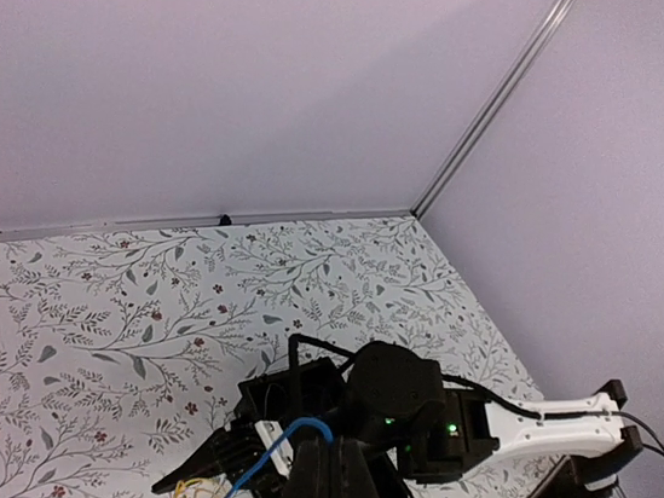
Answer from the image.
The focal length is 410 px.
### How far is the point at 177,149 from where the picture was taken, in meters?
0.61 m

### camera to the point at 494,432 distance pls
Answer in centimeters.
33 cm

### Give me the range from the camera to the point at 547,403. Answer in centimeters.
36 cm

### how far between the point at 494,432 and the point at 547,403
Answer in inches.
3 in

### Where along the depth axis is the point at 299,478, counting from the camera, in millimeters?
74 mm

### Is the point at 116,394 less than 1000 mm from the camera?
Yep

